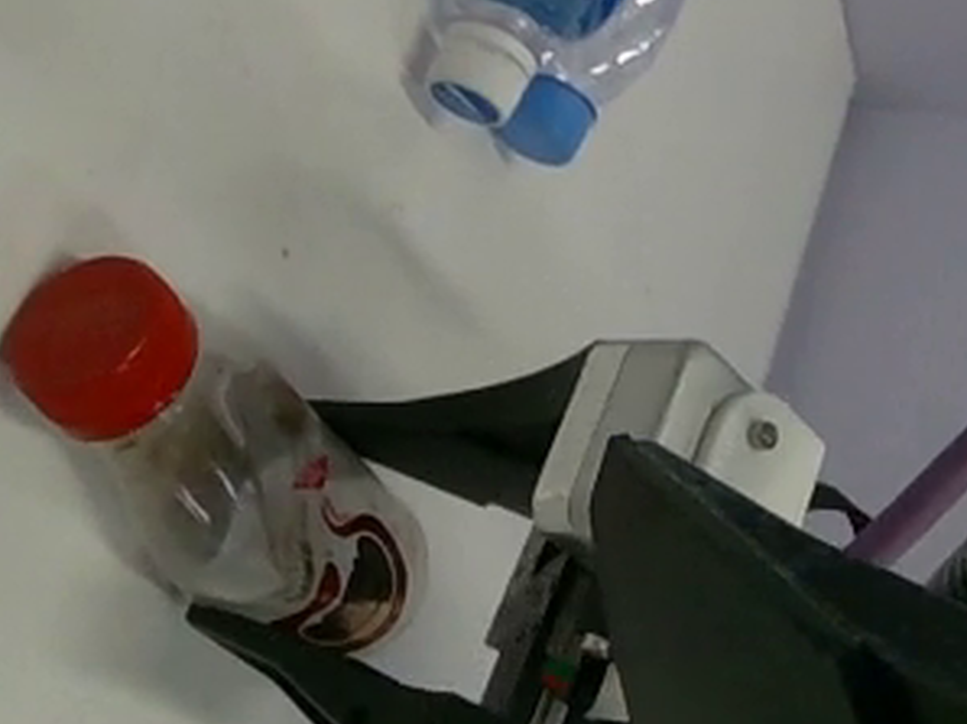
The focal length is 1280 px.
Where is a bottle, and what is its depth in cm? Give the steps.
Pixel: (264, 517)
Edges: (140, 534), (287, 387)
Apparent size = √((287 − 140)² + (534 − 387)²) = 208 px
Actual size ≈ 5.5 cm
Distance from the camera = focal length × actual size ÷ apparent size = 1280 × 5.5 ÷ 208 = 33.8 cm
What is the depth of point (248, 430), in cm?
32.6
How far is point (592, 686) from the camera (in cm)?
27.6
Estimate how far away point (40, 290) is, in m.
0.296
